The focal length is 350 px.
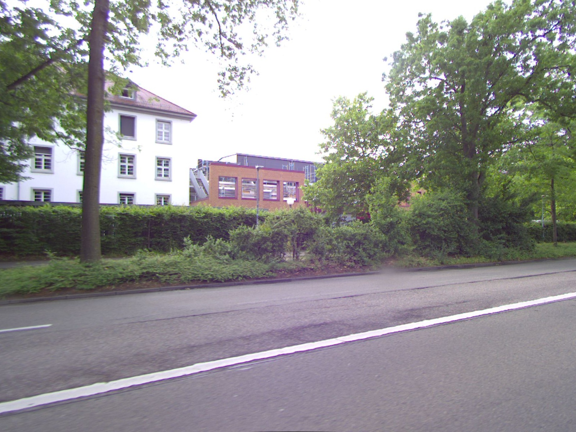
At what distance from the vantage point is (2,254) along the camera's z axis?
49.1 ft

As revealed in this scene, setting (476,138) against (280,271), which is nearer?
(280,271)

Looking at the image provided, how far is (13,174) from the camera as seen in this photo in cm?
1680

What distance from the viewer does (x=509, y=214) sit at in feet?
61.1

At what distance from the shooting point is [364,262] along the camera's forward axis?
13241 millimetres

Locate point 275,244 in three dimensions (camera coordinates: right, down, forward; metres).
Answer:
(-0.41, 0.95, 12.11)

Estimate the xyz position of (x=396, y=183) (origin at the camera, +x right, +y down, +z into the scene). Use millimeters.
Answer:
(7738, -2234, 25103)

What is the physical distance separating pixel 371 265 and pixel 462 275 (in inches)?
130

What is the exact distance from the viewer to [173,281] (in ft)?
31.5

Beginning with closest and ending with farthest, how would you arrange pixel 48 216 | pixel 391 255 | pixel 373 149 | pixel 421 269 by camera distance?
pixel 421 269 → pixel 391 255 → pixel 48 216 → pixel 373 149

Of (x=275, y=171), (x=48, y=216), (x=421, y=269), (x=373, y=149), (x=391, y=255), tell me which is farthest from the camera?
(x=275, y=171)

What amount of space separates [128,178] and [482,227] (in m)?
27.3

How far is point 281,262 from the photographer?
11731 mm

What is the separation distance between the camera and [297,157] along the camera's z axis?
61964mm

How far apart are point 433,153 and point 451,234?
3981 mm

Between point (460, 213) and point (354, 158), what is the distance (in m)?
9.64

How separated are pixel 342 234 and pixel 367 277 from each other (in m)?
3.58

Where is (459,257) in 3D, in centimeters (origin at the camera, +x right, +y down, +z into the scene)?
(767, 179, 1568)

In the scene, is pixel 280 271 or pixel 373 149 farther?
pixel 373 149

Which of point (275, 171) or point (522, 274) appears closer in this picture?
point (522, 274)

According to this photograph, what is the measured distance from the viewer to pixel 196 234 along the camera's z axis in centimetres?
2093

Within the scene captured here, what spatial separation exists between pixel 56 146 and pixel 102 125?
22.1 metres

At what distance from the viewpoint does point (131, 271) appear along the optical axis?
9301mm
